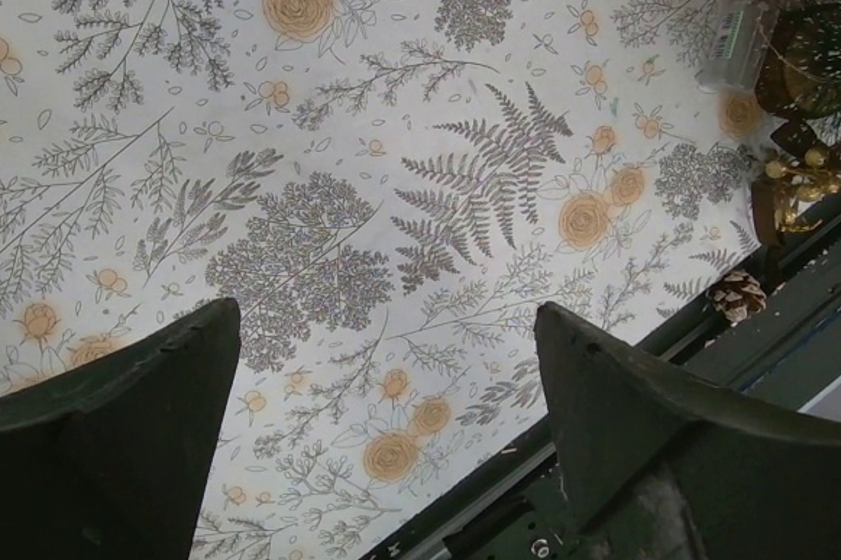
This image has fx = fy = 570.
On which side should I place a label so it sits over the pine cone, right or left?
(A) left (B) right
B
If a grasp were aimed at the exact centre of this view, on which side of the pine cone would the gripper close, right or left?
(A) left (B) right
A
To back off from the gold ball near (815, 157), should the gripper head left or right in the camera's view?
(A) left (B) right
A
